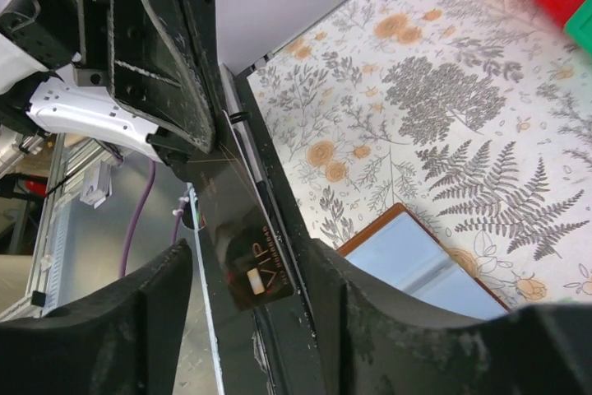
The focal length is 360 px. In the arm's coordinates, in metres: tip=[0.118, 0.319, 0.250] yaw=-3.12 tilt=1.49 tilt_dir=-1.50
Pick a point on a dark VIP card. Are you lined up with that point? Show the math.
Dark VIP card: pixel (246, 247)
Going straight down, the gripper lands at: (258, 251)
Gap right in the picture ≈ -0.008 m
Gap up in the picture ≈ 0.005 m
Picture right, in the arm's axes = (cos(yaw), sin(yaw)) = (cos(-3.12), sin(-3.12)) = (-1.000, -0.022)
Picture up, in the arm's axes = (-sin(yaw), cos(yaw)) = (0.022, -1.000)
Move = gap right · picture right + gap up · picture up = -0.008 · (-1.000, -0.022) + 0.005 · (0.022, -1.000) = (0.008, -0.005) m
Target = tip + move = (0.118, 0.319) + (0.008, -0.005) = (0.126, 0.314) m
Length of the move = √(0.008² + (-0.005)²) = 0.009 m
Lined up (within 0.02 m)? 0.009 < 0.02, so yes
